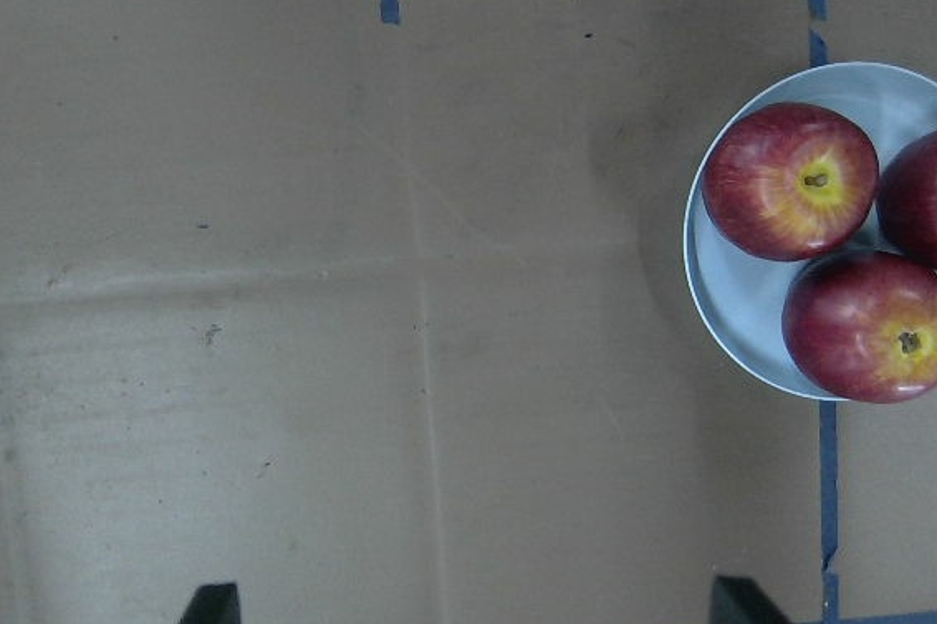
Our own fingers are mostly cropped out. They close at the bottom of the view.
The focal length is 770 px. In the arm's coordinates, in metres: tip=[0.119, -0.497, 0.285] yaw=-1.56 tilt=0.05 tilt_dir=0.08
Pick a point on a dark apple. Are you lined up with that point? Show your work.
Dark apple: at (909, 187)
Where the gripper would land: (439, 402)
Offset right in the picture ≈ 0.236 m
Offset up in the picture ≈ 0.112 m
Picture right, in the arm's axes = (cos(yaw), sin(yaw)) = (cos(-1.56), sin(-1.56)) = (0.011, -1.000)
Picture up, in the arm's axes = (-sin(yaw), cos(yaw)) = (1.000, 0.011)
Move = offset right × picture right + offset up × picture up = 0.236 × (0.011, -1.000) + 0.112 × (1.000, 0.011) = (0.115, -0.235) m
Target = tip + move = (0.119, -0.497) + (0.115, -0.235) = (0.234, -0.732) m
Distance to move = √(0.115² + (-0.235)²) = 0.262 m
Lined up (within 0.02 m)? 0.262 ≥ 0.02, so no
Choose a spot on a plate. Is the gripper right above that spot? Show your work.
Plate: at (739, 288)
Where the gripper would land: (439, 402)
Offset right in the picture ≈ 0.167 m
Offset up in the picture ≈ 0.062 m
Picture right, in the arm's axes = (cos(yaw), sin(yaw)) = (cos(-1.56), sin(-1.56)) = (0.011, -1.000)
Picture up, in the arm's axes = (-sin(yaw), cos(yaw)) = (1.000, 0.011)
Move = offset right × picture right + offset up × picture up = 0.167 × (0.011, -1.000) + 0.062 × (1.000, 0.011) = (0.064, -0.166) m
Target = tip + move = (0.119, -0.497) + (0.064, -0.166) = (0.183, -0.663) m
Distance to move = √(0.064² + (-0.166)²) = 0.178 m
Lined up (within 0.02 m)? 0.178 ≥ 0.02, so no
